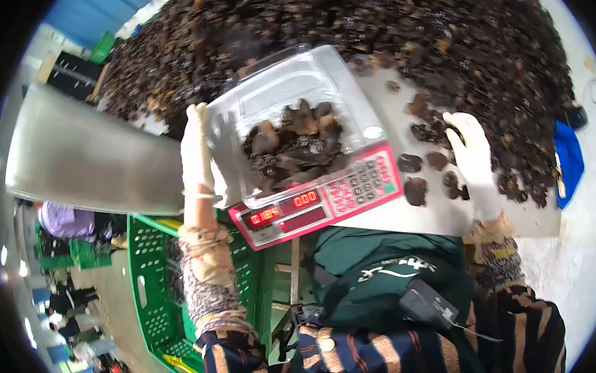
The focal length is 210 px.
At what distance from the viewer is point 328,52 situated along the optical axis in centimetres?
31.8

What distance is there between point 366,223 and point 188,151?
0.337 meters

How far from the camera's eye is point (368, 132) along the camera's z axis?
0.939 feet

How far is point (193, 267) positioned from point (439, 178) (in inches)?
17.81

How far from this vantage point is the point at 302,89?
0.300 metres

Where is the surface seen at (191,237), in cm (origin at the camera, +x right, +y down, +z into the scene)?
(-14.1, 6.6, 24.2)

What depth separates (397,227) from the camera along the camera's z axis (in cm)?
37.0

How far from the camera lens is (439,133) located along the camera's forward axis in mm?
316

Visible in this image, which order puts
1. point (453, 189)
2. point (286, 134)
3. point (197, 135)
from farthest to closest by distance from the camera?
1. point (453, 189)
2. point (286, 134)
3. point (197, 135)

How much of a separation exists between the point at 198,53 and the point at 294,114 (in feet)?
1.063

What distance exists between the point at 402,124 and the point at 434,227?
8.73 inches

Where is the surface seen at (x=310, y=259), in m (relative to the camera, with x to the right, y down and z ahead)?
(0.029, 0.177, 0.478)

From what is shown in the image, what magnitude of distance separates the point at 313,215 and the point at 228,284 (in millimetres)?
185

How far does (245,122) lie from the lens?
13.25 inches

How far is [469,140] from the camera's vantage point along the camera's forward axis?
229mm

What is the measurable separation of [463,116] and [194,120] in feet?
1.371

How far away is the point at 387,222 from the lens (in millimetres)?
374

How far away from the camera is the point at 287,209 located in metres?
0.356

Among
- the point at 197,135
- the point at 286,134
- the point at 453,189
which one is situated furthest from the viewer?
the point at 453,189

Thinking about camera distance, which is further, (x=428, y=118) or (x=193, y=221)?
(x=428, y=118)

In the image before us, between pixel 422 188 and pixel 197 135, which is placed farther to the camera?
pixel 422 188

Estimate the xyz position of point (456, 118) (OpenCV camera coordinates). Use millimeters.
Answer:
(266, -118, 259)
